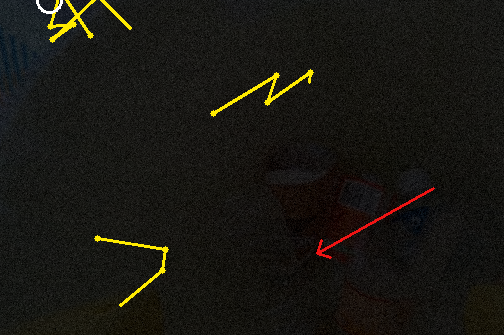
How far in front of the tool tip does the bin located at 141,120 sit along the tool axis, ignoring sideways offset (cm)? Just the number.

14.1

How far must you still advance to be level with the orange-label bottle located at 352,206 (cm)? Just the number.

22.6

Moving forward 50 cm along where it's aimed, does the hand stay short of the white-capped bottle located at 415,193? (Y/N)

N

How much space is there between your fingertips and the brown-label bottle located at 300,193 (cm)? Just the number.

20.8

